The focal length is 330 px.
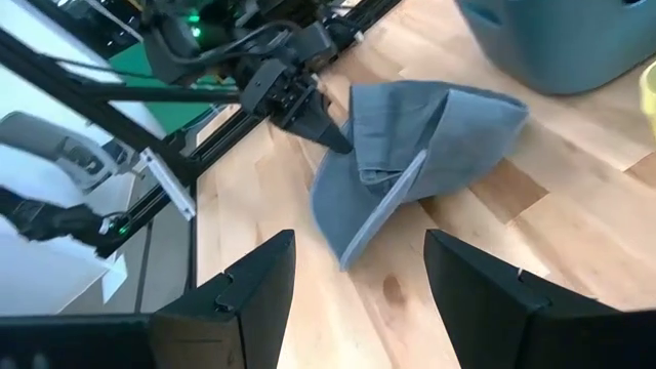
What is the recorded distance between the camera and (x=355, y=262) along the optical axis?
0.340 m

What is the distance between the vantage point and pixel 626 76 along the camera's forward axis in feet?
0.919

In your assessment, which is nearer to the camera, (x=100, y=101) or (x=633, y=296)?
(x=633, y=296)

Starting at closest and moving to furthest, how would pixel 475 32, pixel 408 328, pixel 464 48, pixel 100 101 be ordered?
pixel 408 328 → pixel 475 32 → pixel 464 48 → pixel 100 101

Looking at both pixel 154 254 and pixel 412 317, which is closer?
pixel 412 317

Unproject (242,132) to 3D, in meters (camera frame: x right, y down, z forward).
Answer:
(-0.179, -0.103, 0.657)

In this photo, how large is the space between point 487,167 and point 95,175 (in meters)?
3.053

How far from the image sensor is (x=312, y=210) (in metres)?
0.382

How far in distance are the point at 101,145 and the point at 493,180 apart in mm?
3137

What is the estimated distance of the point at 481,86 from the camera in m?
0.370

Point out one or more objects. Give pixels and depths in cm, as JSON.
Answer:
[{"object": "cap", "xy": [420, 154], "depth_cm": 26.7}]

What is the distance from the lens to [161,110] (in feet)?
10.322

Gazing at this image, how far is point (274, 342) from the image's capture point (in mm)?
81

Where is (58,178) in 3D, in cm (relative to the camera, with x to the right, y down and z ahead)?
(-211.6, -4.5, 253.6)

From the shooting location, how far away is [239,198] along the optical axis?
21.33 inches

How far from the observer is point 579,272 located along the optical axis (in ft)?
0.742

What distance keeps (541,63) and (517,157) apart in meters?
0.081

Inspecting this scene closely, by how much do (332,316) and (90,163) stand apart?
2918mm
